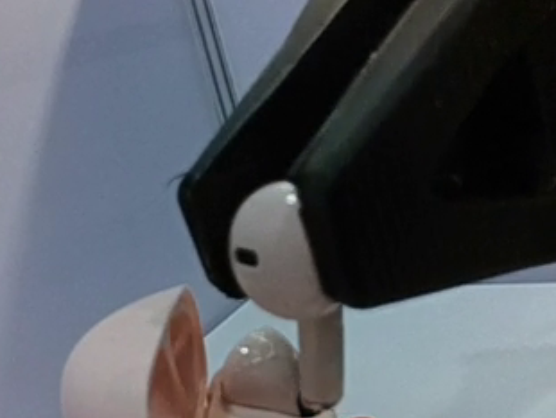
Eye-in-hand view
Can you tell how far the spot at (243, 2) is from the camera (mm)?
Somewhere near 1015 millimeters.
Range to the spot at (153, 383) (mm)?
74 millimeters, roughly.
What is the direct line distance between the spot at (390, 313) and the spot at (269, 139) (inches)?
It's about 33.6 inches.
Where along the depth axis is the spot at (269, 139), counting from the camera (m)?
0.080 meters from the camera.
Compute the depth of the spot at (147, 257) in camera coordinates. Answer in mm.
I'd estimate 916 millimeters.
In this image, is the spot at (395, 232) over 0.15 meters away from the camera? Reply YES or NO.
NO
